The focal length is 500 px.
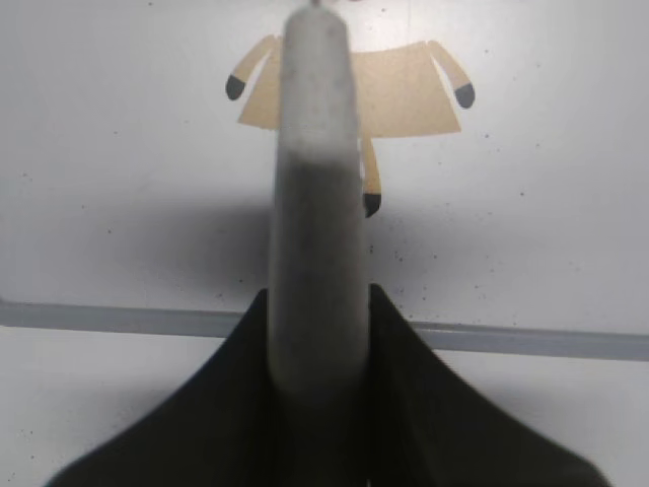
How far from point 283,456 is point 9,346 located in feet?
0.414

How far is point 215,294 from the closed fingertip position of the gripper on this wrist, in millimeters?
45

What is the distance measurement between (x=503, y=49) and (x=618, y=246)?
0.205ft

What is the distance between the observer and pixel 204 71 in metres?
0.141

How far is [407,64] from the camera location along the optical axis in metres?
0.135

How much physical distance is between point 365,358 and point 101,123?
105mm

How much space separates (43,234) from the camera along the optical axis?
154 millimetres

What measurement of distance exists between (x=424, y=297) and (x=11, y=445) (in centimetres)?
15.2

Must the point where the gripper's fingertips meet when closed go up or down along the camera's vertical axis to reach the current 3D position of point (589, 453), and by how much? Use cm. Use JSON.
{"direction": "down", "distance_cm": 4.5}

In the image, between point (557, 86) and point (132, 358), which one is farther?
point (132, 358)

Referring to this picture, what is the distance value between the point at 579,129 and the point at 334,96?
0.240ft

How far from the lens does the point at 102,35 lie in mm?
142

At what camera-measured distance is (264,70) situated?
139mm

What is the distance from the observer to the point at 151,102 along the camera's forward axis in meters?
0.144

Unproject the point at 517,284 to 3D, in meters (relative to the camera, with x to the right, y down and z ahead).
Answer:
(0.055, 0.017, 0.143)

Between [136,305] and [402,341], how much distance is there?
0.097 meters

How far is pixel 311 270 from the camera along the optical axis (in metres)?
0.090

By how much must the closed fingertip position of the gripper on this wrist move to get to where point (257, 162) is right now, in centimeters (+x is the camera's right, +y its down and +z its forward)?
(-1.9, -4.3, 2.3)

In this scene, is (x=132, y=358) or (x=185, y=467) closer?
(x=185, y=467)

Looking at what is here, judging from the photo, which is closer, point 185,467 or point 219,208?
point 185,467

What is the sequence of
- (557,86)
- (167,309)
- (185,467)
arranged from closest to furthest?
1. (185,467)
2. (557,86)
3. (167,309)

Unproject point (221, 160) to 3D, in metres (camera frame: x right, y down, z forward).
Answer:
(-0.030, -0.019, 0.145)

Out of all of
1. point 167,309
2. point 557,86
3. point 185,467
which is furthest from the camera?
point 167,309

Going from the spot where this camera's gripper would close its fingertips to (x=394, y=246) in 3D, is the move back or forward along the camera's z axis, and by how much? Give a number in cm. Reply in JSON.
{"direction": "forward", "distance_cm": 2.3}

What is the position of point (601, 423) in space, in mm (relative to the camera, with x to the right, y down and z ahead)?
(84, 61, 153)

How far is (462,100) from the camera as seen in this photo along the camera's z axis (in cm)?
13.5

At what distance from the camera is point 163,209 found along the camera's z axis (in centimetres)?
14.9
